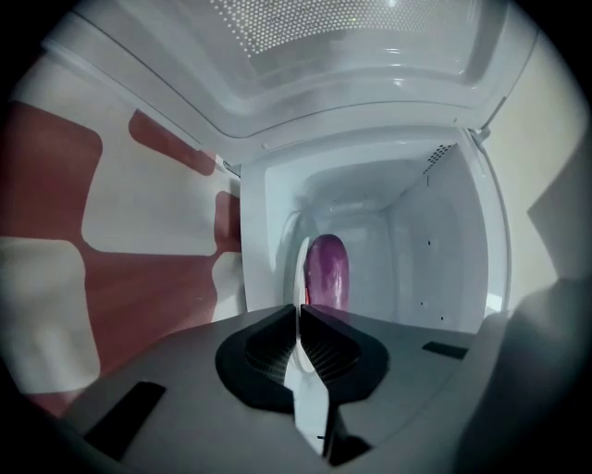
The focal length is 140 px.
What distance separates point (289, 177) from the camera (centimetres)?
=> about 13.4 cm
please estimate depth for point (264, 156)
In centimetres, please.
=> about 10.9 cm
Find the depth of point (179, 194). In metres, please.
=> about 0.085 m
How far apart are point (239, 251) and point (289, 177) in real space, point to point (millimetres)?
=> about 91 mm
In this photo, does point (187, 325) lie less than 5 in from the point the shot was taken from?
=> yes
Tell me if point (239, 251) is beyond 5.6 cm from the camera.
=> yes
